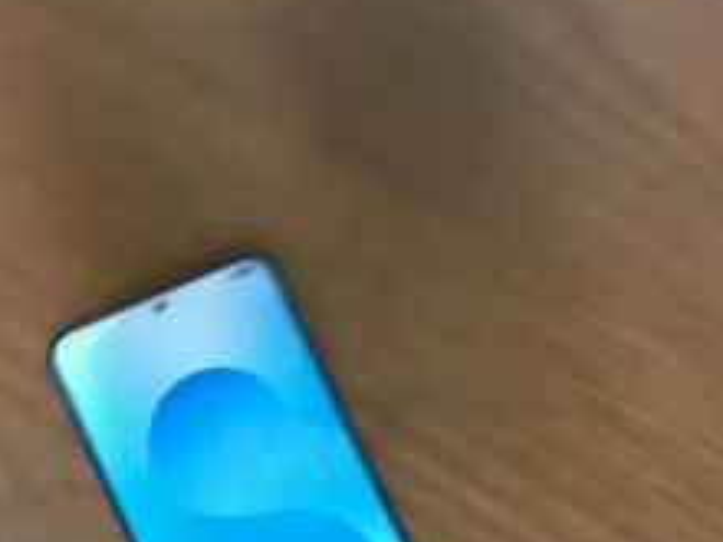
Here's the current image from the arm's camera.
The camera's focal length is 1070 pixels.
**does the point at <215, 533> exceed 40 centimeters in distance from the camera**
No

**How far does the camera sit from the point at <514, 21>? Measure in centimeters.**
40.6 centimeters

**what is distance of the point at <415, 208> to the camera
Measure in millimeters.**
371 millimeters

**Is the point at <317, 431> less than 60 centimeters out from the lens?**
Yes

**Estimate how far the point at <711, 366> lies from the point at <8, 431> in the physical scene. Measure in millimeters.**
242 millimeters

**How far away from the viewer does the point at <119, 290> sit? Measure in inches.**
13.0 inches

